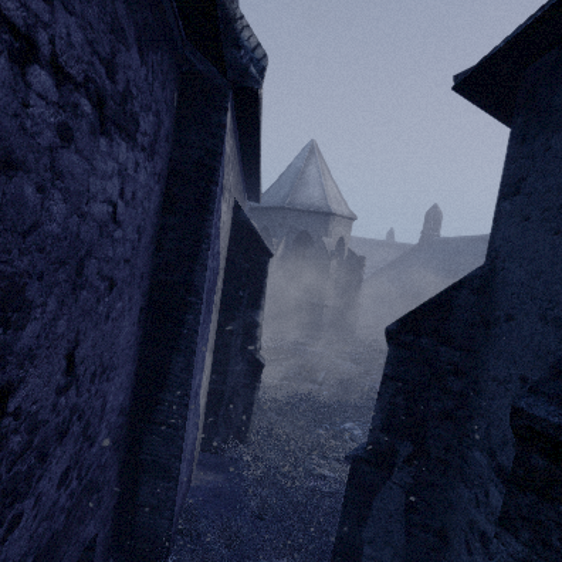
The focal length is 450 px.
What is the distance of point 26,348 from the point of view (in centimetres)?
246

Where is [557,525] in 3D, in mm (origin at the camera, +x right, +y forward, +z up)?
(1577, 2779, -1424)

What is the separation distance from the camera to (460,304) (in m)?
5.79

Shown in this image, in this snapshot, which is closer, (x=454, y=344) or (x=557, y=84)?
(x=557, y=84)

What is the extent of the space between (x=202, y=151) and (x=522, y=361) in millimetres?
4423

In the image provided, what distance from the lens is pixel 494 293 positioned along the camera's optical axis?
5.61 metres

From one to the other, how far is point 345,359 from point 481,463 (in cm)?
1817

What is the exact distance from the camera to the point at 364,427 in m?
13.7

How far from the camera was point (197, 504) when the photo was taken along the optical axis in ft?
24.7

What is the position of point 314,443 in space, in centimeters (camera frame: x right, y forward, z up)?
(75, 1109, -397)

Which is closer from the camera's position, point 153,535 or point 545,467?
point 545,467

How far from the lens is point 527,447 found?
303 cm

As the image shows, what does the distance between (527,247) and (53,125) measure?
4.70 m

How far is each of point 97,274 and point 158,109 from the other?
2.21 m

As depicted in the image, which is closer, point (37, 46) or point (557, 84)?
point (37, 46)

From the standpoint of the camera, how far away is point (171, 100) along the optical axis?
5.39 m

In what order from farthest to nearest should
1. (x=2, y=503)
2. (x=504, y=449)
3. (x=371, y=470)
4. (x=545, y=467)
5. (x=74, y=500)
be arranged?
(x=371, y=470)
(x=504, y=449)
(x=74, y=500)
(x=545, y=467)
(x=2, y=503)

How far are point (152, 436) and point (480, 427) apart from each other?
4.17 meters

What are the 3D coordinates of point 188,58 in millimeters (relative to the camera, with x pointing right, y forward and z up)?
(-1227, 5839, 2850)

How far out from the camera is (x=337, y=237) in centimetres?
2787

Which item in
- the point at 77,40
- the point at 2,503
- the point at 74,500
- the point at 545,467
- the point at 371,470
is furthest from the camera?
the point at 371,470

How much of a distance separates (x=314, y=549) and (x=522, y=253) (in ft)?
16.8

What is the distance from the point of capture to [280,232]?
2703 centimetres
